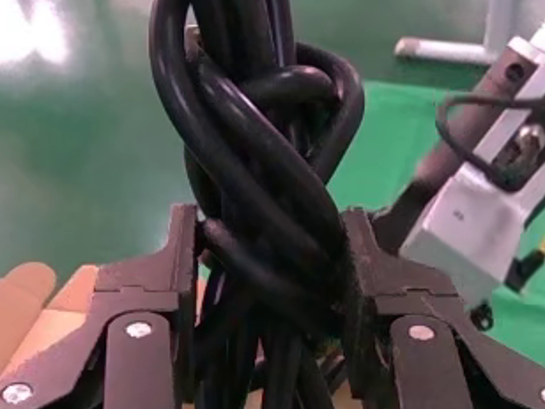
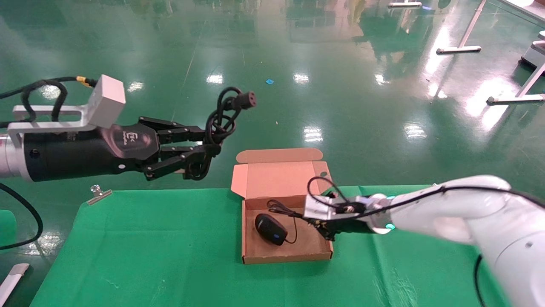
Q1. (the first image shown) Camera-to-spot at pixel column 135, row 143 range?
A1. Roughly 2.04 m.

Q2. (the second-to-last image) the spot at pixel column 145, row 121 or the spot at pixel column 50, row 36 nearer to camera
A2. The spot at pixel column 145, row 121.

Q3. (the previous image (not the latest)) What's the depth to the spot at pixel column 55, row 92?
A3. 2.23 m, roughly.

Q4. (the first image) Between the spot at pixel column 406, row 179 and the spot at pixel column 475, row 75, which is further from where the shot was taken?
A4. The more distant is the spot at pixel column 475, row 75.

